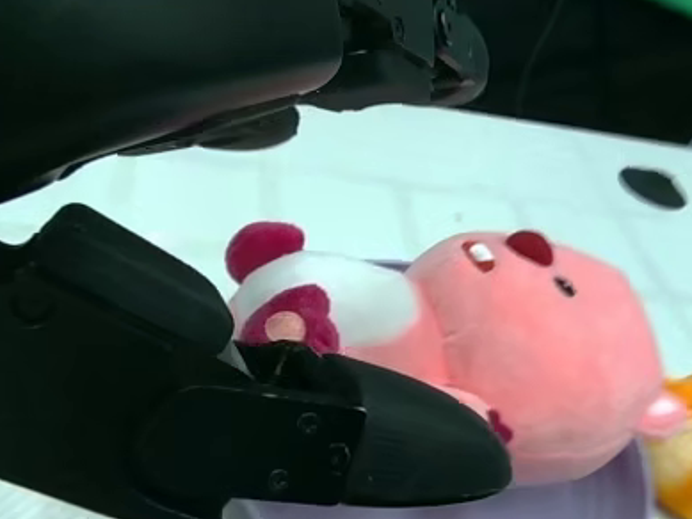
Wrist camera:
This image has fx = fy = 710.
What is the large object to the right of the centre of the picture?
A pink plush toy.
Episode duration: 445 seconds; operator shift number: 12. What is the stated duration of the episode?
The stated duration of the episode is 445 seconds.
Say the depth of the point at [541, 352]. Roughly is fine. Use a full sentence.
The depth of the point at [541, 352] is 25 centimeters.
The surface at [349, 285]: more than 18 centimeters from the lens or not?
yes
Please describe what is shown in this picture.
The picture shows black gripper parts in the foreground close to a pink plush toy lying on its side on a purple object, with a pale surface behind it.
